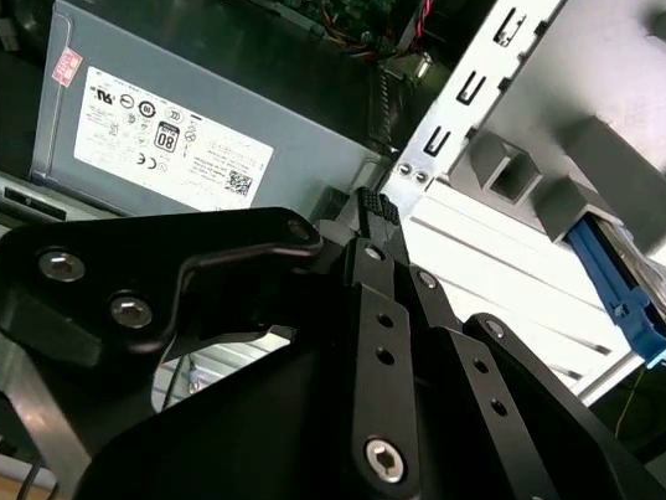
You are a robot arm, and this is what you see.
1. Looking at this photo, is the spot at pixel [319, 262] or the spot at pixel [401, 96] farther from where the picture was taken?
the spot at pixel [401, 96]
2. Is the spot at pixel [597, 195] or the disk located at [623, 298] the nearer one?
the disk located at [623, 298]
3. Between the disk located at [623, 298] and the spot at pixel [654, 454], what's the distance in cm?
188.5 centimetres
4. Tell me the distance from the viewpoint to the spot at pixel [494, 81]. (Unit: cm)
16.7 centimetres
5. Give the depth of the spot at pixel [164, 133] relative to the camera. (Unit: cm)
20.2 centimetres
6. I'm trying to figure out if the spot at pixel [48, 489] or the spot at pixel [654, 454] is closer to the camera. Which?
the spot at pixel [48, 489]
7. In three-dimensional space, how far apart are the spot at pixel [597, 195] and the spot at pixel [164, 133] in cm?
30.1 centimetres
